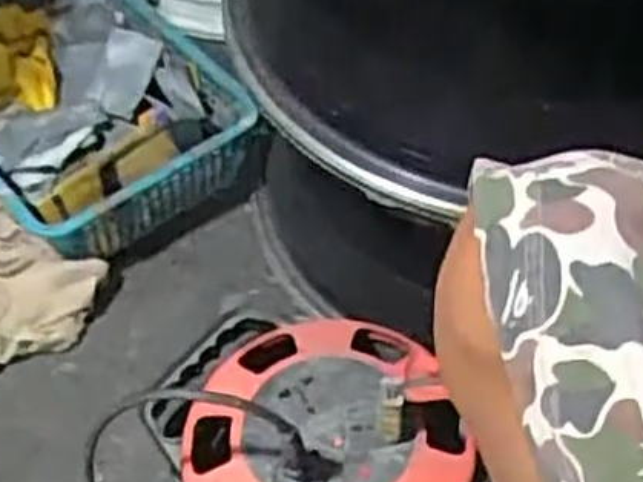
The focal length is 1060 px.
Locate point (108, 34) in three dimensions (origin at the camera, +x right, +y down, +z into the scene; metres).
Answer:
(-0.199, -0.193, 1.034)

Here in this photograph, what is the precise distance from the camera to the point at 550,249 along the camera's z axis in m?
0.379

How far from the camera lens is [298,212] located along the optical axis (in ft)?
2.980

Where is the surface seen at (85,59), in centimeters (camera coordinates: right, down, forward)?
(-21.8, -16.8, 101.9)

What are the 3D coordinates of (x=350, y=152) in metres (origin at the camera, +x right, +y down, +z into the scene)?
(0.020, -0.059, 0.717)

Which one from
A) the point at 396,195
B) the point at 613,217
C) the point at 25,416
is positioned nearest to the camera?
the point at 613,217

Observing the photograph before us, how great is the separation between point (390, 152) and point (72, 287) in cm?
33.2

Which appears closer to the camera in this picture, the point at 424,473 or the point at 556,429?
the point at 556,429

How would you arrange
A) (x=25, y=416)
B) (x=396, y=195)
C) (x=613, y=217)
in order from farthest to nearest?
(x=25, y=416)
(x=396, y=195)
(x=613, y=217)

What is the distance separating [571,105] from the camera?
0.631 metres

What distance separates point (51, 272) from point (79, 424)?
13.6cm

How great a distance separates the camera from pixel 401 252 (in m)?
0.852

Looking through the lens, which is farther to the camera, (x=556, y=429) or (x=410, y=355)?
(x=410, y=355)

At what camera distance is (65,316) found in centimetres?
89.9

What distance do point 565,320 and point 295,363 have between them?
40.2 cm

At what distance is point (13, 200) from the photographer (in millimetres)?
884

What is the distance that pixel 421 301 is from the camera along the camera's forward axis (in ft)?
2.833

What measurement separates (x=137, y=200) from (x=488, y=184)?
56.6 cm

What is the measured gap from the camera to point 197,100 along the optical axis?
99.8 cm

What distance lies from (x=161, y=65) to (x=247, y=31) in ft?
0.698

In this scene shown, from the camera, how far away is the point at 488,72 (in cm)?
63.1

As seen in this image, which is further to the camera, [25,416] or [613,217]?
[25,416]

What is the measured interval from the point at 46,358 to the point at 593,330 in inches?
23.97
